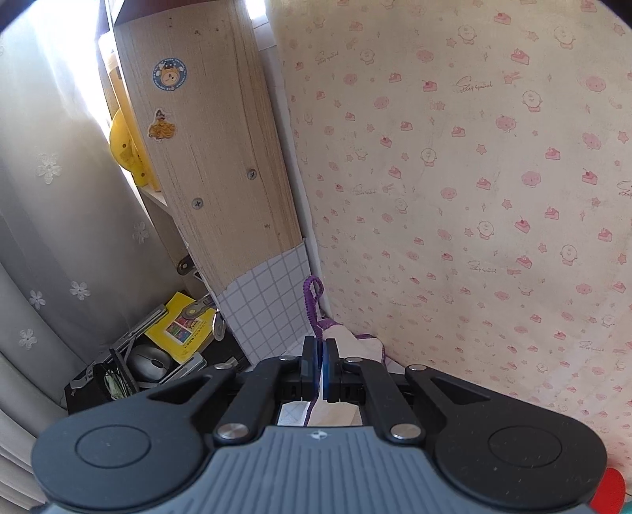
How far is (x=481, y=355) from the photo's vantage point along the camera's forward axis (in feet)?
0.809

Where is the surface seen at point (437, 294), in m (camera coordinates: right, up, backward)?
(0.105, -0.017, -0.245)

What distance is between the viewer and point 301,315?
415 mm

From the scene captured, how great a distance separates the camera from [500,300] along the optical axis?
191mm

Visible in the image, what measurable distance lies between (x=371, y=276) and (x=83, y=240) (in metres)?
0.385

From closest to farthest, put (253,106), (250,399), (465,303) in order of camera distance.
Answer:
(250,399) → (465,303) → (253,106)

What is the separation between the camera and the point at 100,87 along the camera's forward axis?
0.259 metres

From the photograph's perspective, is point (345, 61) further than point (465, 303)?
No

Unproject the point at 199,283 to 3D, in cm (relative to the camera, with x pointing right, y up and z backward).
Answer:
(-21.1, -1.5, -49.2)

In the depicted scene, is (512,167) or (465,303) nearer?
(512,167)

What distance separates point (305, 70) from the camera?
0.196 m

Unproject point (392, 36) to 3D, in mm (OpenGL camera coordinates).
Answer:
(47, 152, -138)

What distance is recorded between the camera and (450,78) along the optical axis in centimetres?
13.2

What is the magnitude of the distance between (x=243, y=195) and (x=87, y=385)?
43.2 centimetres

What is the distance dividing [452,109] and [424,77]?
0.027 metres

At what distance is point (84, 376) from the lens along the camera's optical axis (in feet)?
1.237

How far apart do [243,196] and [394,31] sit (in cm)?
20.4

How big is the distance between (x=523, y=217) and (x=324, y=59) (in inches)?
7.02

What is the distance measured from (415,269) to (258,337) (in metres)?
0.221

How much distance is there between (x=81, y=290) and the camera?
1.095 ft

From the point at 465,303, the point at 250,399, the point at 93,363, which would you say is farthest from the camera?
the point at 93,363

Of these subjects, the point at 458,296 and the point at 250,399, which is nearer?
the point at 250,399

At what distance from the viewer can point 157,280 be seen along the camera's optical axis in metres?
0.452
